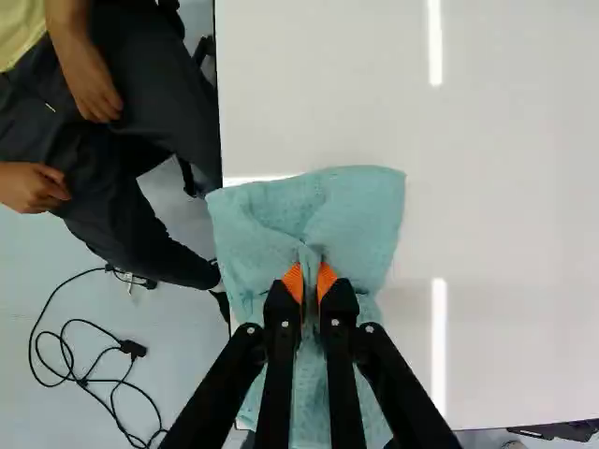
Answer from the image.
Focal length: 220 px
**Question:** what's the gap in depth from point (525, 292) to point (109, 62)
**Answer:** 0.16 m

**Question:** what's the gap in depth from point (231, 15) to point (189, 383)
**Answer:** 0.87 m

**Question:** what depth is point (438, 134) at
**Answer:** 0.20 m

